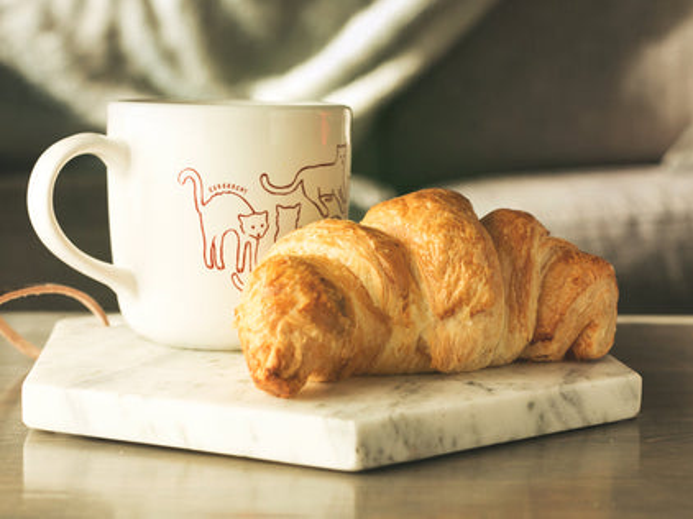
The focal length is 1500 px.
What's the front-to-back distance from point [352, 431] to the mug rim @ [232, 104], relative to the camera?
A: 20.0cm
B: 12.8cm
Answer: B
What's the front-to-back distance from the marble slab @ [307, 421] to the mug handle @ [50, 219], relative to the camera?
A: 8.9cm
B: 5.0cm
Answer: A
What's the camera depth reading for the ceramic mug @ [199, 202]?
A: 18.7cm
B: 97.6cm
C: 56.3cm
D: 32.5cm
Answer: C
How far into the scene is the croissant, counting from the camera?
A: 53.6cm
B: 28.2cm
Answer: A
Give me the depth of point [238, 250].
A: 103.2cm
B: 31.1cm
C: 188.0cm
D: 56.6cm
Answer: D
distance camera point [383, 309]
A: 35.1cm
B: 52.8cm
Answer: B
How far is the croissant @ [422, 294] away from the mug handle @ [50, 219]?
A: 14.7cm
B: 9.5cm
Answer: A
